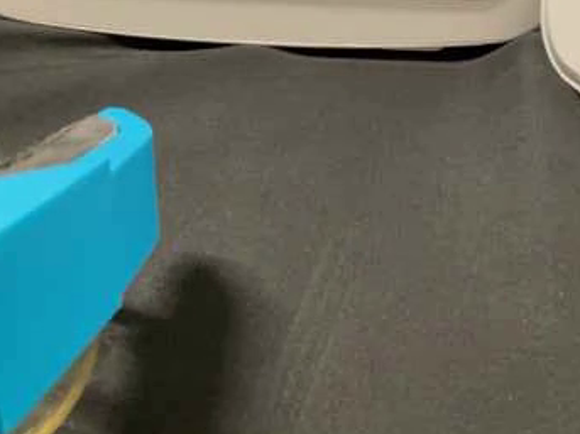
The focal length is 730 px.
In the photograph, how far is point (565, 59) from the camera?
302mm

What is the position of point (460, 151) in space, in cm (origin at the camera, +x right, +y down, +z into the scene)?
(6.2, -2.4, 27.2)

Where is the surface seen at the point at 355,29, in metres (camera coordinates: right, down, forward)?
(0.029, -0.083, 0.331)

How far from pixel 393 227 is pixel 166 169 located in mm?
81

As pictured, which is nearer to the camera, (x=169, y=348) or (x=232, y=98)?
(x=169, y=348)

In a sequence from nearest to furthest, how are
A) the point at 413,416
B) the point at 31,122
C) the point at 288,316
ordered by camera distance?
the point at 413,416 < the point at 288,316 < the point at 31,122

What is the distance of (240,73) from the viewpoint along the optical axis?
31.4 cm

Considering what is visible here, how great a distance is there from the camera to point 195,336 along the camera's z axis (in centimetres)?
19.5

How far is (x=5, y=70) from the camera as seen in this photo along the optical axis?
12.11 inches

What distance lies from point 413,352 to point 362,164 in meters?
0.088

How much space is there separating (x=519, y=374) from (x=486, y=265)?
4.2 cm

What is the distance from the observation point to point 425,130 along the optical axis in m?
0.283

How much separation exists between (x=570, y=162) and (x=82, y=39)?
0.213m

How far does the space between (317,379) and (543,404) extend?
56 millimetres

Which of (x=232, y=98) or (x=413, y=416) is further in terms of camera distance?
(x=232, y=98)

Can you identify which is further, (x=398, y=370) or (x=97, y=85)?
(x=97, y=85)

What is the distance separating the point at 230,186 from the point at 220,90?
0.221 feet

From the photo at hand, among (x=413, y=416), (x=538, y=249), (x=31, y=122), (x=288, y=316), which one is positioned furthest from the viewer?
(x=31, y=122)

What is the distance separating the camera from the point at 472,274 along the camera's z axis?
8.61 inches

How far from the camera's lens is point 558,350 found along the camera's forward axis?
19.6 centimetres

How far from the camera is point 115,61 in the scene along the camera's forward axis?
31.8 centimetres

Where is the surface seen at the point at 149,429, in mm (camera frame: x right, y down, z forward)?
(-33, 50, 172)

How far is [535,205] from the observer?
0.809ft
